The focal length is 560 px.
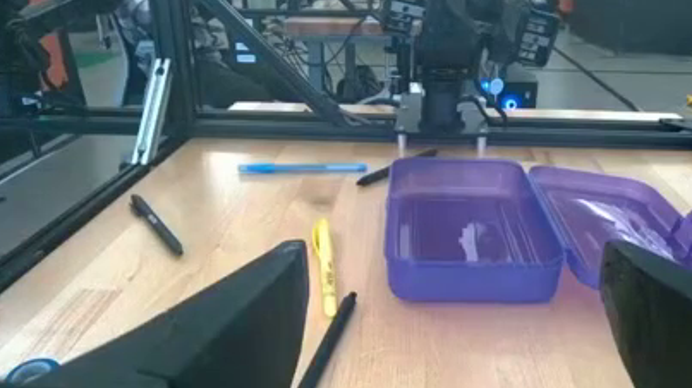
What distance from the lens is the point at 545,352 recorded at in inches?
14.35

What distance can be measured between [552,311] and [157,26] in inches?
23.44

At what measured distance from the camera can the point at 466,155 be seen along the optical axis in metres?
0.708

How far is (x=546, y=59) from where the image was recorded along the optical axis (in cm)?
57.8

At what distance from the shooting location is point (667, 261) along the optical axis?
0.087 m

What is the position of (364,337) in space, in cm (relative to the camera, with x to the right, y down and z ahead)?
(1.4, 9.9, 39.0)

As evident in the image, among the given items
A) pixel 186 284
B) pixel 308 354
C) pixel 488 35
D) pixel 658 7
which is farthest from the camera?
pixel 658 7

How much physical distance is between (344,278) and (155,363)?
0.396 m

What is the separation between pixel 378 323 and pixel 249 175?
0.315 metres

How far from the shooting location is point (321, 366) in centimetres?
36.3

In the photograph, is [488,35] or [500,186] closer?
[488,35]

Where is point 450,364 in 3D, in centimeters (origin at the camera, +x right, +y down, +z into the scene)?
(6.8, 11.0, 36.0)

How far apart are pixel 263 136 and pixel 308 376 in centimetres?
47.6

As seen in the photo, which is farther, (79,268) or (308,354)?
(79,268)

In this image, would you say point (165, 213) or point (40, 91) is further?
point (40, 91)

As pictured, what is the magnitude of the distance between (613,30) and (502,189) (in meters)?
4.584

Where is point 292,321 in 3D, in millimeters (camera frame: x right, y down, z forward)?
(-9, 21, 96)

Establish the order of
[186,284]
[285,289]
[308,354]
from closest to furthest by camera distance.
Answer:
[285,289]
[308,354]
[186,284]

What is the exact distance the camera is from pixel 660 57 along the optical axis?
4315 mm

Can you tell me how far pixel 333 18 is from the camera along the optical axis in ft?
6.232

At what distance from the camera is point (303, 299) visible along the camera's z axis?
103mm

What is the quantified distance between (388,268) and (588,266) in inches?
6.07

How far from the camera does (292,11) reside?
2088 millimetres
